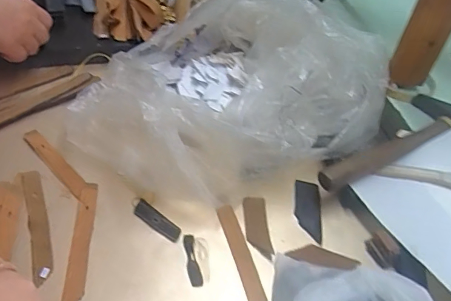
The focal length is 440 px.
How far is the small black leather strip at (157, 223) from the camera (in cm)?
42.0
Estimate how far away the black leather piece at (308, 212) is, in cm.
45.1
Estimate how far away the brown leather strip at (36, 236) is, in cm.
40.9
